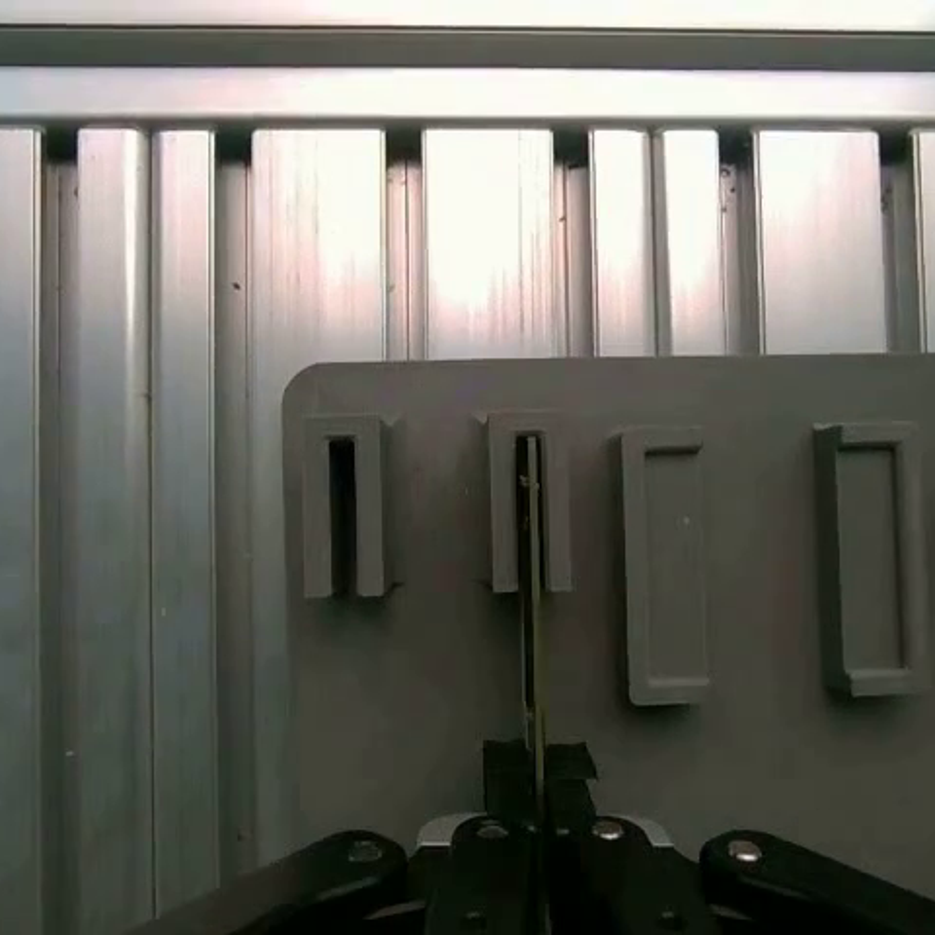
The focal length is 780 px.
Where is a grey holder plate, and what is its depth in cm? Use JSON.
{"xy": [795, 653], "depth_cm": 17.3}
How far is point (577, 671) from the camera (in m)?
0.17
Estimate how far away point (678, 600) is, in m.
0.16
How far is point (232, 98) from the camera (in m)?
0.18
